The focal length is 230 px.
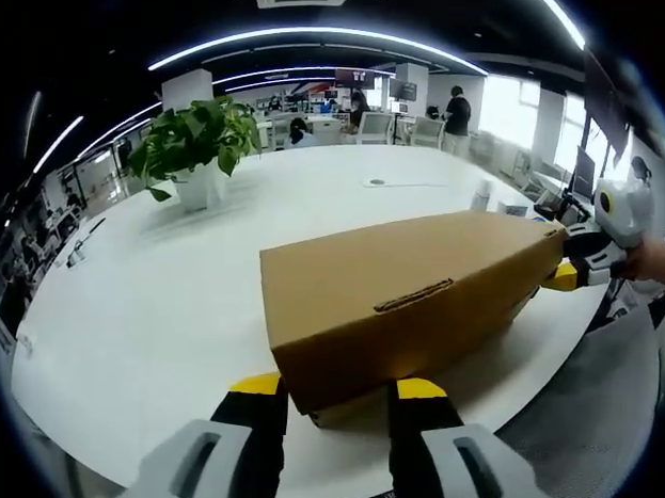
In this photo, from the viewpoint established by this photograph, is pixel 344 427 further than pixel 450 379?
No

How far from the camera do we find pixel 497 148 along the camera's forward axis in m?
3.346

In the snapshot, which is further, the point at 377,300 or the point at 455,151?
the point at 455,151

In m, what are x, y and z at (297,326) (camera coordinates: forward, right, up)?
(0.076, -0.013, -0.027)

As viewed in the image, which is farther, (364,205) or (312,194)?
(312,194)

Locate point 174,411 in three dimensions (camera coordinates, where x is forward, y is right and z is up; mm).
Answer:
(148, -175, -167)

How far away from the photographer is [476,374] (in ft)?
0.593

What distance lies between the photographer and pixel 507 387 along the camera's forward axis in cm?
15.9

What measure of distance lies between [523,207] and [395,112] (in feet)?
11.298

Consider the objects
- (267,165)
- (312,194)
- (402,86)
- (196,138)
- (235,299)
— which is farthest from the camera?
(402,86)

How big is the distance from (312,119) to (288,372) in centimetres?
328.2

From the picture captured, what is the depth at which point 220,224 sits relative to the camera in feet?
1.470

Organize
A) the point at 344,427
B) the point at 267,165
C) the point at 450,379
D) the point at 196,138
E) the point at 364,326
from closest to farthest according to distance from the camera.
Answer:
1. the point at 364,326
2. the point at 344,427
3. the point at 450,379
4. the point at 196,138
5. the point at 267,165

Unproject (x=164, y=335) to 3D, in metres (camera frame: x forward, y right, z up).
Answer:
(0.226, -0.230, -0.109)

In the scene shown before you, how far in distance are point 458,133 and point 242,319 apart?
365.6cm

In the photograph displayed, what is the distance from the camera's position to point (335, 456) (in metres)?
0.131

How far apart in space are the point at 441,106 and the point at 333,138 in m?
3.743

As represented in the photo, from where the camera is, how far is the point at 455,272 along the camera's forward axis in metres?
0.092

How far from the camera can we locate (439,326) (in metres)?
0.087

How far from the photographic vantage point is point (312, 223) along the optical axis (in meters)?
0.431

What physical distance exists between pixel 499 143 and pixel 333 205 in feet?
15.942

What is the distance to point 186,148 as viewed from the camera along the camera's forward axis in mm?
376

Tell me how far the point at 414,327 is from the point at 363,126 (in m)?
2.695
